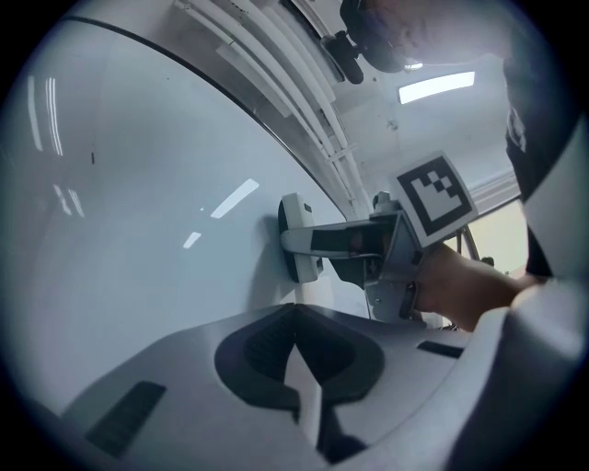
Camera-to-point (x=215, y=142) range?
139 millimetres
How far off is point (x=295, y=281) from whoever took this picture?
177 millimetres
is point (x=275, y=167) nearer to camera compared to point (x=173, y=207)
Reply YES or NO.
NO
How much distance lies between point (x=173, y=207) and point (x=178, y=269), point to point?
47 millimetres
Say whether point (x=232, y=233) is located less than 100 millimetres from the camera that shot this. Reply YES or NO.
NO
